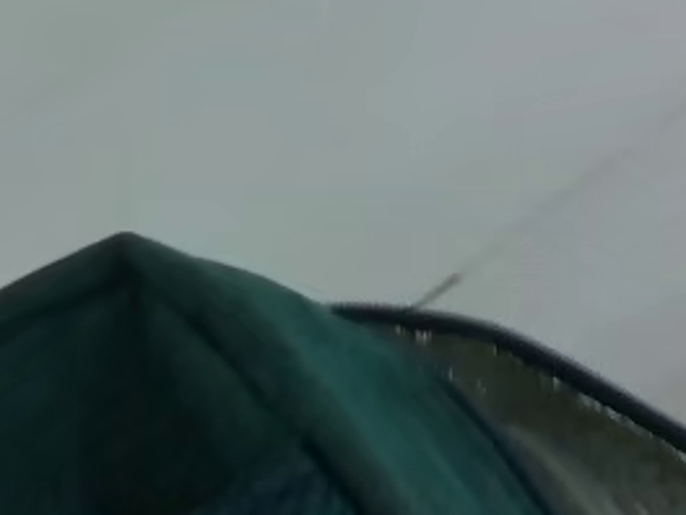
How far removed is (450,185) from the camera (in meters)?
0.644

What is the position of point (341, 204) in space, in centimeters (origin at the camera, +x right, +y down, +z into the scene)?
(0.0, -2.0, 61.1)

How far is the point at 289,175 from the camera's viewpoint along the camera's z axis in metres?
0.572

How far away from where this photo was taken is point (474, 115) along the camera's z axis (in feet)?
1.993

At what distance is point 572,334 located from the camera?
2.790ft

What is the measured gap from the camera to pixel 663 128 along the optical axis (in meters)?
0.699

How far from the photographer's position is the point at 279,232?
0.605 meters

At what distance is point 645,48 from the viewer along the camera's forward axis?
0.630 m

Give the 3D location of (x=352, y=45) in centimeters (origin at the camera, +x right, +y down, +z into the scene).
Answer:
(0.3, -7.0, 52.5)

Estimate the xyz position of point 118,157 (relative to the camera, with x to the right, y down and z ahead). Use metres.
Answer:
(-0.072, -0.033, 0.508)

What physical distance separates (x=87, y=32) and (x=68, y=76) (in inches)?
0.69

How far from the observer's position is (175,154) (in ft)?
1.717

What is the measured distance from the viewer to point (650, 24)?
24.36 inches

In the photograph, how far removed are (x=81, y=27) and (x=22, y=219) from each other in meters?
0.087
